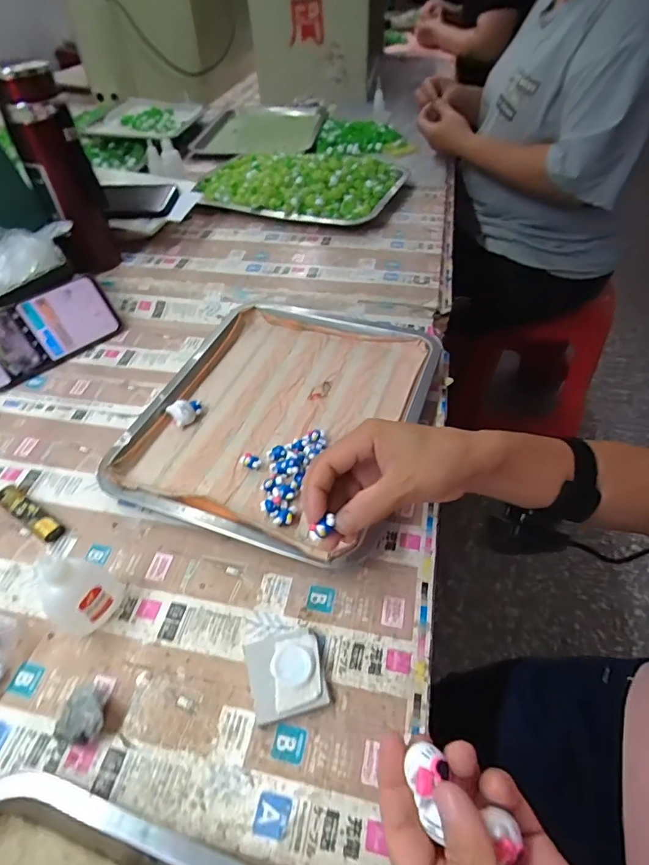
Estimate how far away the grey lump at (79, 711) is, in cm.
30.3
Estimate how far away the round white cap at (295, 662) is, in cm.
31.8
